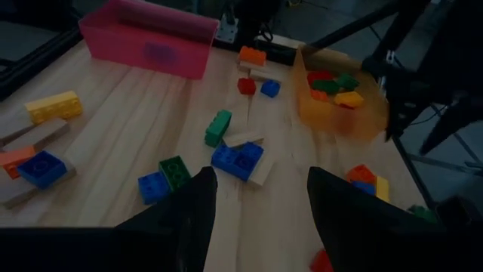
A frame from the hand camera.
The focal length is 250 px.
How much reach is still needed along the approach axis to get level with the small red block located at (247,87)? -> approximately 0.437 m
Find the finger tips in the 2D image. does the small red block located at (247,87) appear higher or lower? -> higher
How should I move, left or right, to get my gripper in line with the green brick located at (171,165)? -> left
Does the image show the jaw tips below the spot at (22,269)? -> no
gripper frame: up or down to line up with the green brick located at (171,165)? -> down
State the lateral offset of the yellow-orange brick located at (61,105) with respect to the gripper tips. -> left: 0.283 m
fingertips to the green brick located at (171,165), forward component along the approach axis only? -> approximately 0.210 m
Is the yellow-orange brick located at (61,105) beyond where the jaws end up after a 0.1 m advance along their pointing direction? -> yes
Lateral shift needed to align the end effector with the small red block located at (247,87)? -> left: 0.003 m
